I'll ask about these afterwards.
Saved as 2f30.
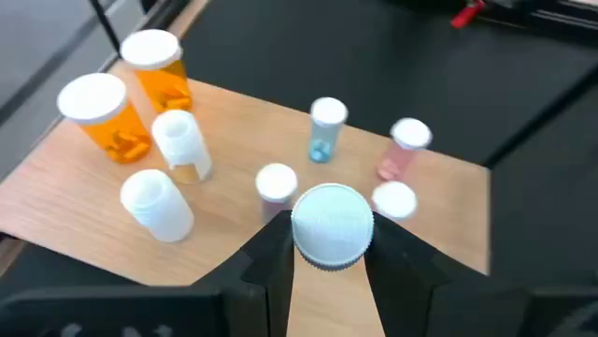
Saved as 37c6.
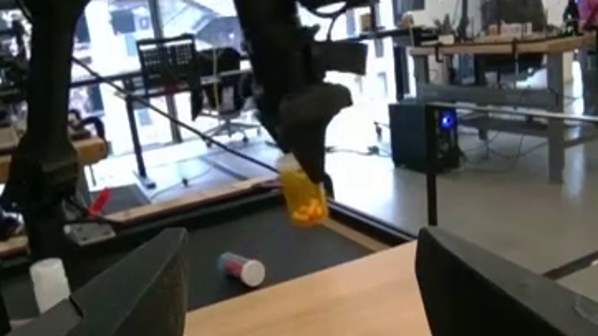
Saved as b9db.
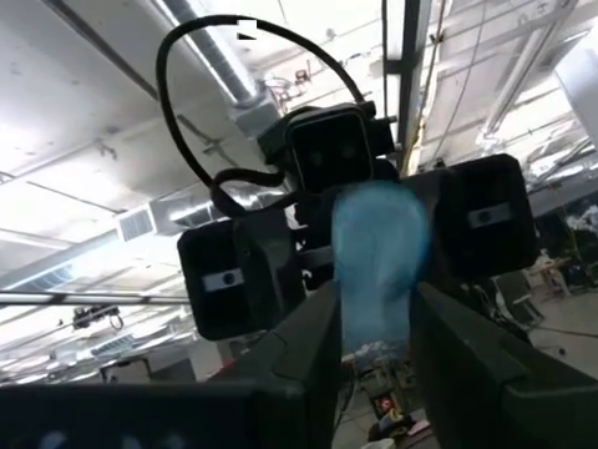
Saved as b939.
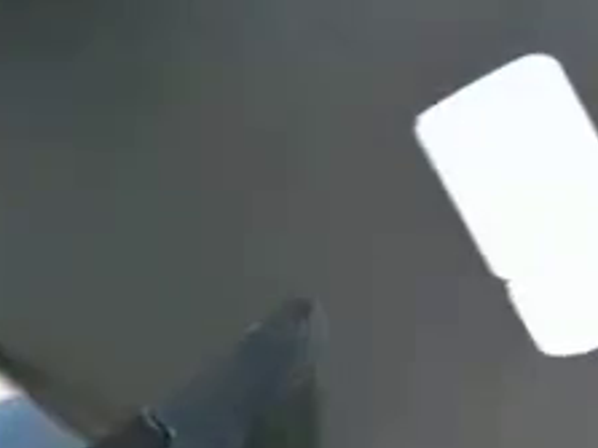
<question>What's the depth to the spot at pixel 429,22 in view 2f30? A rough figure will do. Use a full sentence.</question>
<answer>The camera is separated from the spot at pixel 429,22 in view 2f30 by 47 cm.</answer>
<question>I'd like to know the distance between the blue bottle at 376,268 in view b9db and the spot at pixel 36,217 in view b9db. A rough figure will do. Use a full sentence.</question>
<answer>The distance separating the blue bottle at 376,268 in view b9db and the spot at pixel 36,217 in view b9db is roughly 409 cm.</answer>
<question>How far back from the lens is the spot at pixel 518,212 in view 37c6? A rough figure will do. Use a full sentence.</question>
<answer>The spot at pixel 518,212 in view 37c6 sits 263 cm from the camera.</answer>
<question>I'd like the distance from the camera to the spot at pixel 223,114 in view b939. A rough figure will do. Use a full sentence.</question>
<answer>From the lens, the spot at pixel 223,114 in view b939 is about 25 cm away.</answer>
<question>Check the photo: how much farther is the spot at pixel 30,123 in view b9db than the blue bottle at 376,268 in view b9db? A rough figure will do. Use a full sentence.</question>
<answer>The additional distance from the camera to the spot at pixel 30,123 in view b9db, beyond the blue bottle at 376,268 in view b9db, is 253 cm.</answer>
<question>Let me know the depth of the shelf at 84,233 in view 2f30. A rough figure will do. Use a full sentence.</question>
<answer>The shelf at 84,233 in view 2f30 has a depth from the camera of 23 cm.</answer>
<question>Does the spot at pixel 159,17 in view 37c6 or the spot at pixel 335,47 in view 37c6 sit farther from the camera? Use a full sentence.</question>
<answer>Between the spot at pixel 159,17 in view 37c6 and the spot at pixel 335,47 in view 37c6, the one lying at greater depth is the spot at pixel 159,17 in view 37c6.</answer>
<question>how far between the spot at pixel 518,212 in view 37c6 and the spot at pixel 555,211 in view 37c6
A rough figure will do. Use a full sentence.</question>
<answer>The direct distance between the spot at pixel 518,212 in view 37c6 and the spot at pixel 555,211 in view 37c6 works out to 16 cm.</answer>
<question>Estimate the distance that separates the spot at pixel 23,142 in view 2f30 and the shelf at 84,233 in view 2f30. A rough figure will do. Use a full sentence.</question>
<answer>The Euclidean distance from the spot at pixel 23,142 in view 2f30 to the shelf at 84,233 in view 2f30 measures 146 cm.</answer>
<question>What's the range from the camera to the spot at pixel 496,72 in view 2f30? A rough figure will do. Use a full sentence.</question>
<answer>From the lens, the spot at pixel 496,72 in view 2f30 is about 43 cm away.</answer>
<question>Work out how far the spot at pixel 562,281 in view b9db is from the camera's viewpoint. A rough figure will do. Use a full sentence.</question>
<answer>Seen from the camera, the spot at pixel 562,281 in view b9db lies at a depth of 508 cm.</answer>
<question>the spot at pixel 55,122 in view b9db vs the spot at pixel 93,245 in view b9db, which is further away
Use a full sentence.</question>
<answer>Between the spot at pixel 93,245 in view b9db and the spot at pixel 55,122 in view b9db, the one that lies farther from the camera is the spot at pixel 93,245 in view b9db.</answer>
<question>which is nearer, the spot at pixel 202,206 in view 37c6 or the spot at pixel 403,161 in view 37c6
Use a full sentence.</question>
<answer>Comparing the spot at pixel 202,206 in view 37c6 and the spot at pixel 403,161 in view 37c6, the smaller distance from the camera belongs to the spot at pixel 202,206 in view 37c6.</answer>
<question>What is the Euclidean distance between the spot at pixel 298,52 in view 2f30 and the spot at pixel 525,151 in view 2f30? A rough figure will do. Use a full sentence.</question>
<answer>The estimated distance from the spot at pixel 525,151 in view 2f30 to the spot at pixel 298,52 in view 2f30 is 31 cm.</answer>
